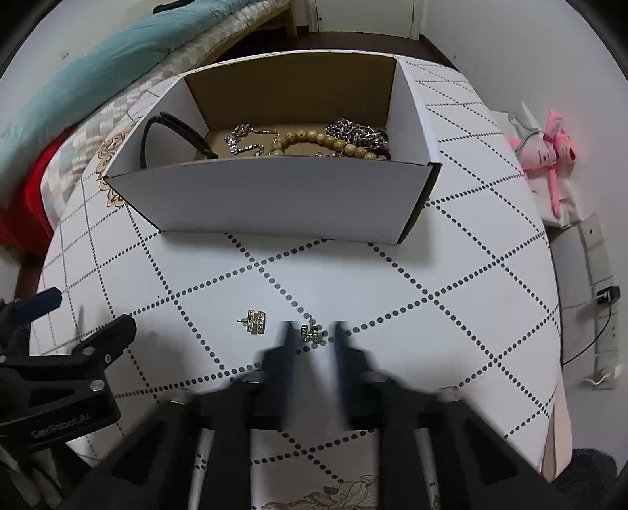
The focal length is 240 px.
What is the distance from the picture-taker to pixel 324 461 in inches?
3.89

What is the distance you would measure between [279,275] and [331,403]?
0.260ft

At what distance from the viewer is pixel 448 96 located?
21.7 centimetres

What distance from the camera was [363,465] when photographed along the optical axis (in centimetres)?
9.5

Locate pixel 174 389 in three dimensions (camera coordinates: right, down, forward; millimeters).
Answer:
(-88, 84, 119)

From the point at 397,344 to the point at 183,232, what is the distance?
6.38 inches

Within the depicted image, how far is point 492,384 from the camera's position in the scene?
0.343ft

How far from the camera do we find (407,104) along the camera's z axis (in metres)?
0.12

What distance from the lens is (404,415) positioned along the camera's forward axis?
58mm

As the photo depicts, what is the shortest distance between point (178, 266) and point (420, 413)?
0.16m

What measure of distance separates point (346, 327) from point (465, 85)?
0.36 m

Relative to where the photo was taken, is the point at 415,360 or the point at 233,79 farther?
the point at 233,79

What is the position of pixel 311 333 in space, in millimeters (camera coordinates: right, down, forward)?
(-2, 43, 129)

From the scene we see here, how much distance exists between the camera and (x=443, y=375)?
112 millimetres

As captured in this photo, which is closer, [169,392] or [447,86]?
[169,392]

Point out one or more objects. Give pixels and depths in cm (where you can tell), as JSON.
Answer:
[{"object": "black band", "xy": [173, 125]}, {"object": "table", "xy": [454, 275], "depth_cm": 13.5}, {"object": "white cardboard box", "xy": [276, 200], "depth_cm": 11.7}]

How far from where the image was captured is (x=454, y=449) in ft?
0.14

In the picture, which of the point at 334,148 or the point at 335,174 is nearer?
the point at 335,174
